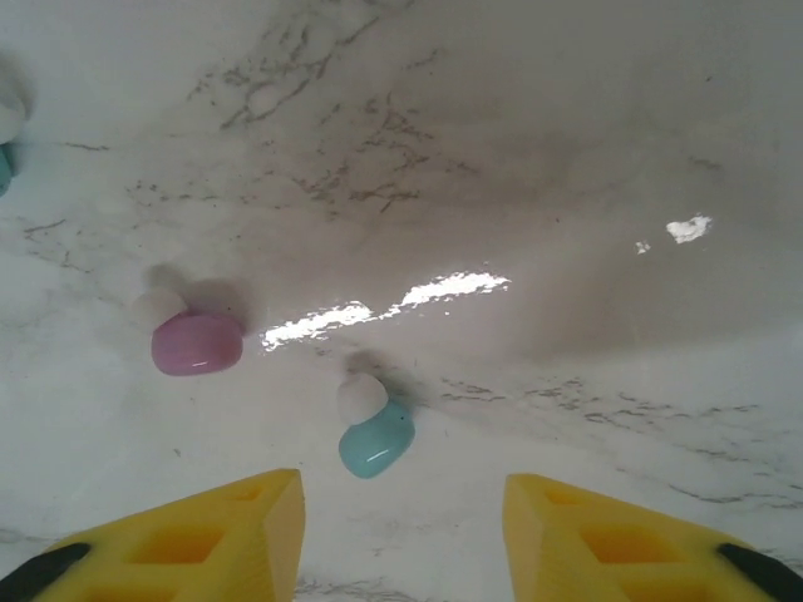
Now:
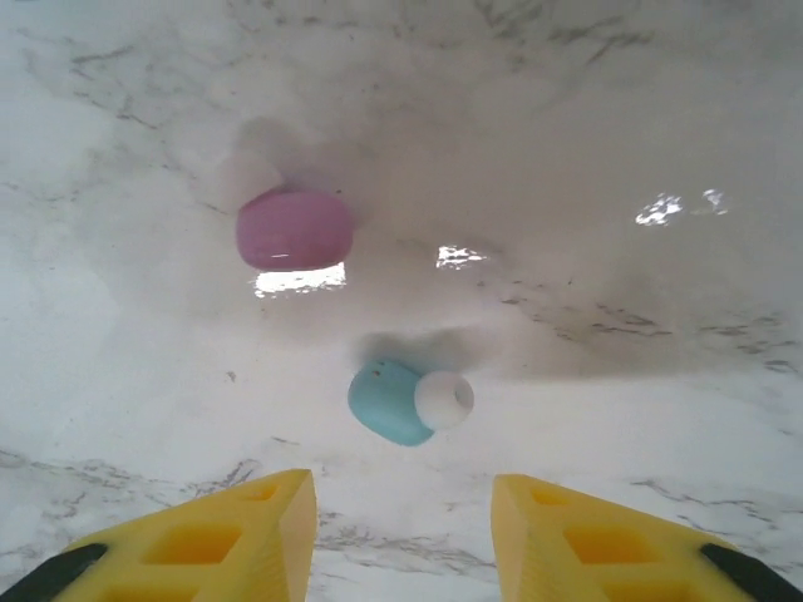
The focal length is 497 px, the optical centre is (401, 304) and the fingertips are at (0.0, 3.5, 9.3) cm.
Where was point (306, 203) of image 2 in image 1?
[199, 326]
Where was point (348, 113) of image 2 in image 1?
[223, 255]
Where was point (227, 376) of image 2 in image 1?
[174, 453]
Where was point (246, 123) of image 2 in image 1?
[153, 266]
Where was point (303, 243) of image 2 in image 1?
[199, 356]
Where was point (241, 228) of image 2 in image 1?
[155, 346]
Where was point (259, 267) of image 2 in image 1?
[170, 375]
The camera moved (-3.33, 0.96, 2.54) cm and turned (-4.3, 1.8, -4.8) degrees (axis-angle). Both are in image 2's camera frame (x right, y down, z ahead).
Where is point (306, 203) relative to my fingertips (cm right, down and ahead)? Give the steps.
Match in image 1: (199, 326)
Lens distortion: small
Without the rotation = (199, 326) rotated by (4.3, -1.8, 4.8) degrees = (181, 271)
Parallax in x = 181 - 306 = -125 px
Pixels from centre = 181 - 401 = -220 px
Depth = (focal length * move right - pixels from centre * move ahead) / parallax = (497 * (-3.33) - (-220) * 2.54) / (-125) = (-1655.01 - (-558.8)) / (-125) = -1096.21 / (-125) = 8.8 cm
Right of the camera = (x - centre x) * depth / focal length = (306 - 401) * 8.8 / 497 = -1.7 cm
Down from the camera = (y - centre y) * depth / focal length = (203 - 304) * 8.8 / 497 = -1.8 cm
Offset = (right, down, depth) - fingertips = (-1.7, -1.8, 8.8) - (0.0, 3.5, 9.3) = (-1.7, -5.3, -0.5) cm
Would closing now pinch that exact spot? no
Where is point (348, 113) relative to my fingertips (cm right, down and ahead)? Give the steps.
Match in image 1: (223, 255)
Lens distortion: small
Without the rotation = (223, 255) rotated by (4.3, -1.8, 4.8) degrees = (209, 200)
Parallax in x = 209 - 348 = -139 px
Pixels from centre = 209 - 401 = -192 px
Depth = (focal length * move right - pixels from centre * move ahead) / parallax = (497 * (-3.33) - (-192) * 2.54) / (-139) = (-1655.01 - (-487.68)) / (-139) = -1167.33 / (-139) = 8.4 cm
Right of the camera = (x - centre x) * depth / focal length = (348 - 401) * 8.4 / 497 = -0.9 cm
Down from the camera = (y - centre y) * depth / focal length = (113 - 304) * 8.4 / 497 = -3.2 cm
Offset = (right, down, depth) - fingertips = (-0.9, -3.2, 8.4) - (0.0, 3.5, 9.3) = (-0.9, -6.7, -0.9) cm
Would closing now pinch that exact spot? no
